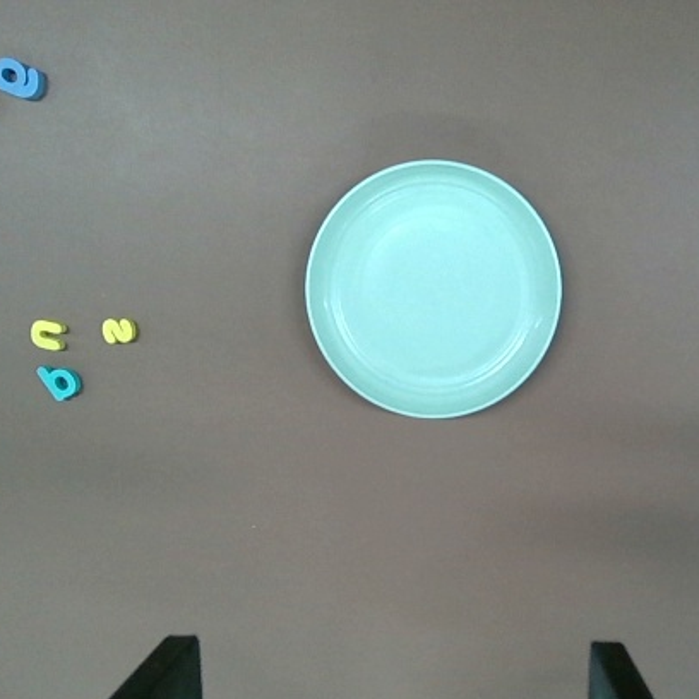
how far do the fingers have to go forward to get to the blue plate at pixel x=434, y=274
The blue plate at pixel x=434, y=274: 38.7 cm.

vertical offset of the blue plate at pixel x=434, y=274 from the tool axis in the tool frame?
Move 12.7 cm up.

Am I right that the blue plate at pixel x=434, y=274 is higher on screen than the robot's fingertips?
Yes.

